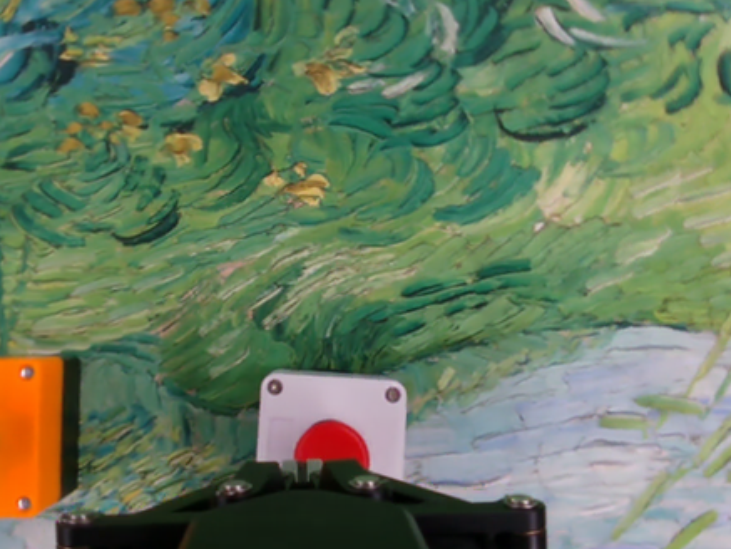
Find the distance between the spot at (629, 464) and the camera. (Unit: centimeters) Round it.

About 44 centimeters from the camera.

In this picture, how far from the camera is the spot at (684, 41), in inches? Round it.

The spot at (684, 41) sits about 18 inches away.

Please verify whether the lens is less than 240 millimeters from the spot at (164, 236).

No

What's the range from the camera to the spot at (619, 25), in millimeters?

Maybe 459 millimeters.

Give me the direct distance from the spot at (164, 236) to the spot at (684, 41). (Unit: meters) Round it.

Looks like 0.33 meters.

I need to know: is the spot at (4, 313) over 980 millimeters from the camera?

No

